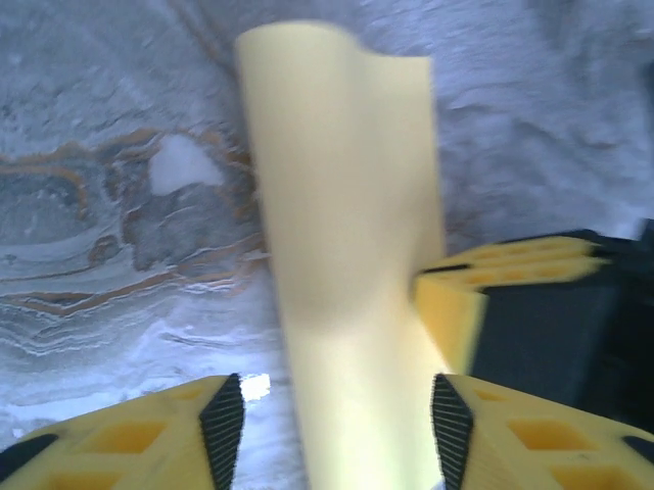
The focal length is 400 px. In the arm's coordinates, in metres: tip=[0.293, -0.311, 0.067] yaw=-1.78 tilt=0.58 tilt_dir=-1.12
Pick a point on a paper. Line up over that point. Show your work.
Paper: at (310, 111)
Going straight down, the gripper lands at: (266, 329)
Error right in the picture ≈ 0.014 m
Error up in the picture ≈ 0.075 m
Picture right, in the arm's axes = (cos(yaw), sin(yaw)) = (cos(-1.78), sin(-1.78)) = (-0.208, -0.978)
Picture up, in the arm's axes = (-sin(yaw), cos(yaw)) = (0.978, -0.208)
Move = error right × picture right + error up × picture up = 0.014 × (-0.208, -0.978) + 0.075 × (0.978, -0.208) = (0.070, -0.029) m
New position = tip + move = (0.293, -0.311) + (0.070, -0.029) = (0.363, -0.340) m
Distance to move = √(0.070² + (-0.029)²) = 0.076 m
Lined up before moving (within 0.02 m)? 0.076 ≥ 0.02, so no
